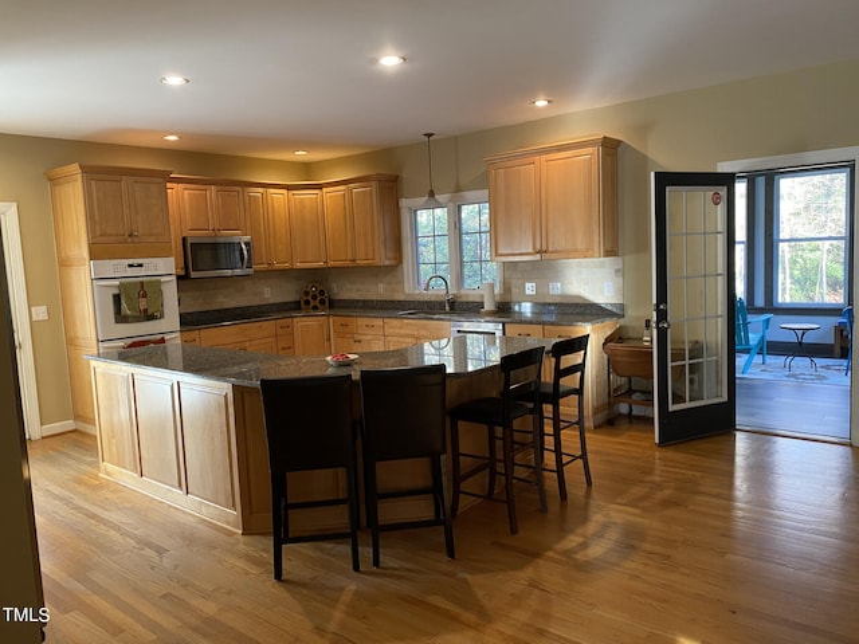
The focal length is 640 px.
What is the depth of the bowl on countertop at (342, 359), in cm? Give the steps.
Endpoints: (326, 360), (358, 358)
Physical size ≈ 17.4 cm
Apparent size = √((358 - 326)² + (360 - 358)²) = 32 px
Distance from the camera = focal length · physical size / apparent size = 640 · 17.4 / 32 = 348.0 cm
